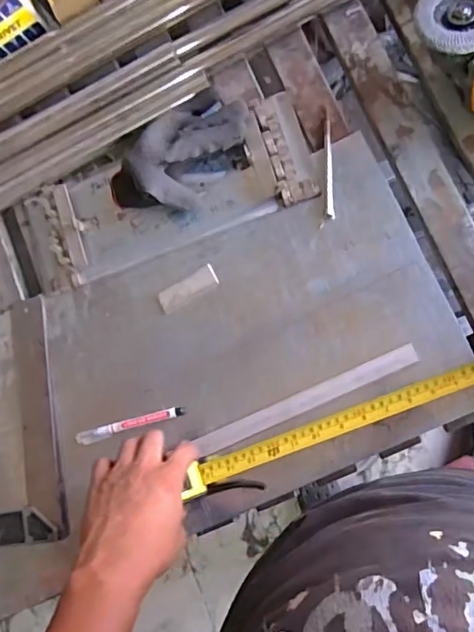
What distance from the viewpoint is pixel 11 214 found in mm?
743

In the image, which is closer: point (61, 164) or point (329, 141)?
point (329, 141)

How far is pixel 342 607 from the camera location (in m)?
0.311

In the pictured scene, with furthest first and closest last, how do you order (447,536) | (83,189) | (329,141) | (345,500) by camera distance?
(83,189) → (329,141) → (345,500) → (447,536)

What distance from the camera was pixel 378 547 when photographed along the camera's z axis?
34.1cm

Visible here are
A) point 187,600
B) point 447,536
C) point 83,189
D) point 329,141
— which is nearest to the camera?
point 447,536

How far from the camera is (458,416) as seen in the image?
1.857ft

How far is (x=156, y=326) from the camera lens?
65.9 cm

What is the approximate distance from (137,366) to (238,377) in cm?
11.8

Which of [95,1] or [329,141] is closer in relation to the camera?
[329,141]

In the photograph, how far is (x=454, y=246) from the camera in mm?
595

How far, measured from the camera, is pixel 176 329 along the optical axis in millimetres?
655

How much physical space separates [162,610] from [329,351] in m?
1.194

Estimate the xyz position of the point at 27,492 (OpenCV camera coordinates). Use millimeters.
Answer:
(-247, 211, 666)

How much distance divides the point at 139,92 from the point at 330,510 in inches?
21.63

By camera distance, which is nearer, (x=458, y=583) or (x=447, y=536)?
(x=458, y=583)

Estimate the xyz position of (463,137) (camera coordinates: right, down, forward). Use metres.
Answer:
(0.258, -0.201, 0.607)

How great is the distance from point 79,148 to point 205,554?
1.152m

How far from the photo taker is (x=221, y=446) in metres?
0.610

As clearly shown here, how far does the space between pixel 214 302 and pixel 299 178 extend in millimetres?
176

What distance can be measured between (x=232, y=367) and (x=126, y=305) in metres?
0.149

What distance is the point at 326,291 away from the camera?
641mm

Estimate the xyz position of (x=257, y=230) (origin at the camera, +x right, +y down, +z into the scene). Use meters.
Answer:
(0.026, -0.100, 0.652)
